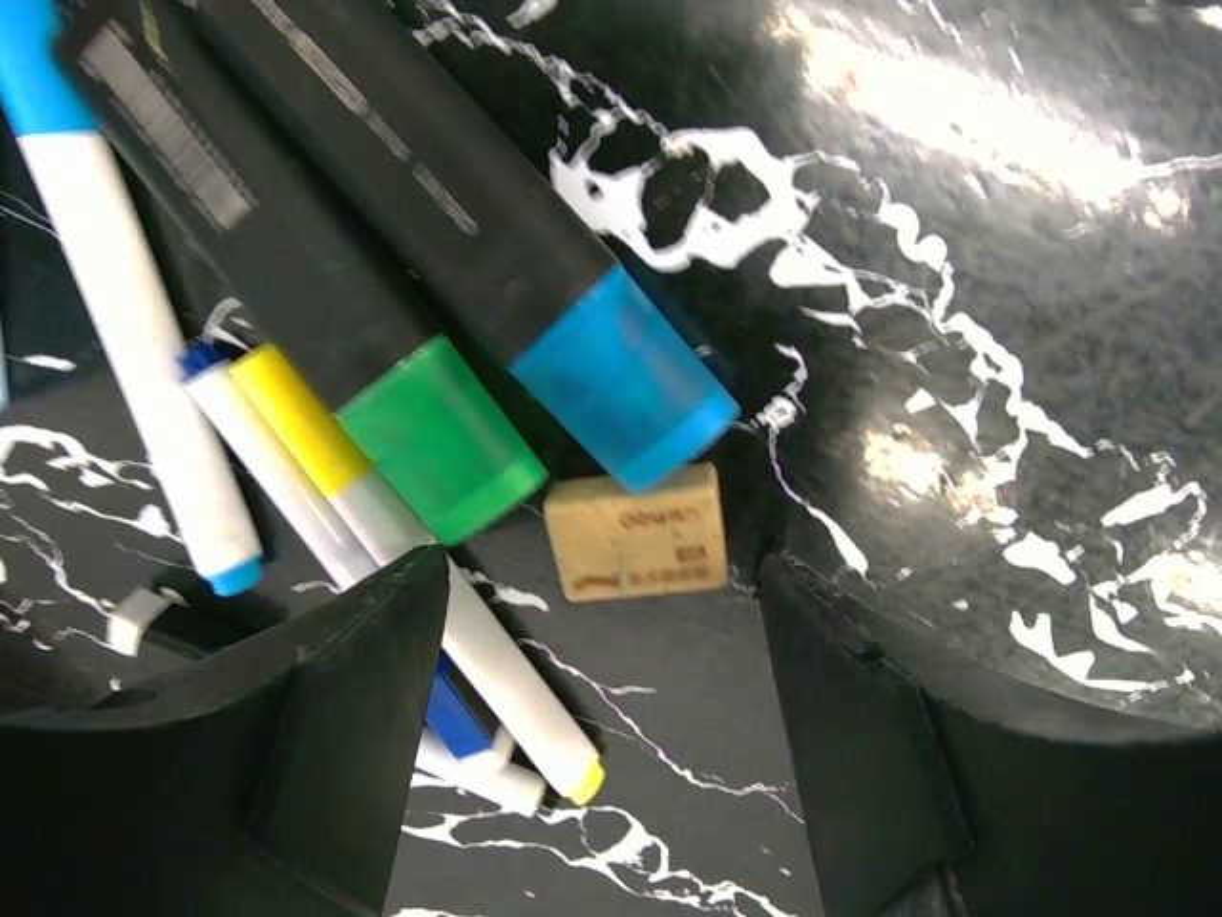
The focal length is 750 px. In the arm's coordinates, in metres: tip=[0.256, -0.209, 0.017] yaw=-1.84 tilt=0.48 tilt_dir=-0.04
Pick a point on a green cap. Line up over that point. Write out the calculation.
Green cap: pixel (443, 436)
Spot straight below the gripper: (604, 562)
Error right in the image ≈ -0.029 m
Error up in the image ≈ 0.028 m
Image right, in the arm's axes = (cos(yaw), sin(yaw)) = (cos(-1.84), sin(-1.84)) = (-0.266, -0.964)
Image up, in the arm's axes = (-sin(yaw), cos(yaw)) = (0.964, -0.266)
Move = error right × image right + error up × image up = -0.029 × (-0.266, -0.964) + 0.028 × (0.964, -0.266) = (0.035, 0.021) m
Target = tip + move = (0.256, -0.209) + (0.035, 0.021) = (0.291, -0.188) m
Length of the move = √(0.035² + 0.021²) = 0.041 m
Lined up already (within 0.02 m)? 0.041 ≥ 0.02, so no
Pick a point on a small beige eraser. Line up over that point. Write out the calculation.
Small beige eraser: pixel (634, 541)
Spot straight below the gripper: (604, 562)
Error right in the image ≈ 0.006 m
Error up in the image ≈ 0.008 m
Image right, in the arm's axes = (cos(yaw), sin(yaw)) = (cos(-1.84), sin(-1.84)) = (-0.266, -0.964)
Image up, in the arm's axes = (-sin(yaw), cos(yaw)) = (0.964, -0.266)
Move = error right × image right + error up × image up = 0.006 × (-0.266, -0.964) + 0.008 × (0.964, -0.266) = (0.006, -0.008) m
Target = tip + move = (0.256, -0.209) + (0.006, -0.008) = (0.262, -0.217) m
Length of the move = √(0.006² + (-0.008)²) = 0.010 m
Lined up already (within 0.02 m)? 0.010 < 0.02, so yes
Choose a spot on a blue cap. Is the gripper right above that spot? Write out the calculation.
Blue cap: pixel (621, 392)
Spot straight below the gripper: (604, 562)
Error right in the image ≈ 0.004 m
Error up in the image ≈ 0.039 m
Image right, in the arm's axes = (cos(yaw), sin(yaw)) = (cos(-1.84), sin(-1.84)) = (-0.266, -0.964)
Image up, in the arm's axes = (-sin(yaw), cos(yaw)) = (0.964, -0.266)
Move = error right × image right + error up × image up = 0.004 × (-0.266, -0.964) + 0.039 × (0.964, -0.266) = (0.037, -0.014) m
Target = tip + move = (0.256, -0.209) + (0.037, -0.014) = (0.293, -0.223) m
Length of the move = √(0.037² + (-0.014)²) = 0.040 m
Lined up (within 0.02 m)? 0.040 ≥ 0.02, so no
